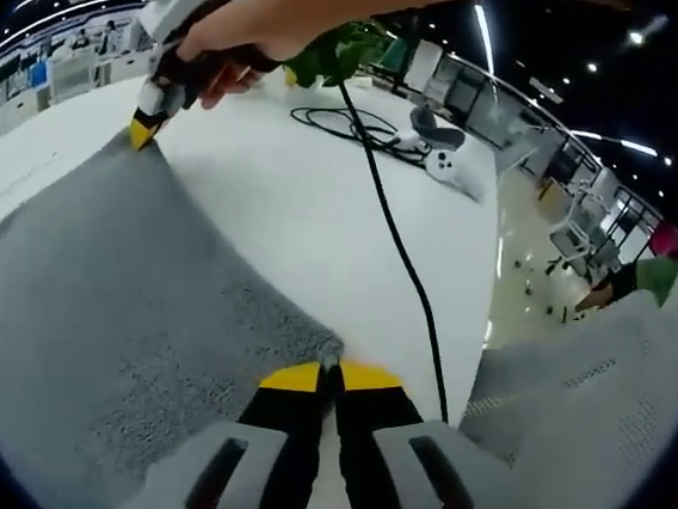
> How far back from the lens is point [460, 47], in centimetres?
about 385.6 centimetres
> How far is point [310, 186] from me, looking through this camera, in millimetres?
about 285 millimetres
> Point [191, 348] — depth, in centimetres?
about 11.9 centimetres
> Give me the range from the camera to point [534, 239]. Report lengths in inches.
about 102.9 inches
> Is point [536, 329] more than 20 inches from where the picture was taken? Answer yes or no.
yes
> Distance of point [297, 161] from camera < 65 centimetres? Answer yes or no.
yes
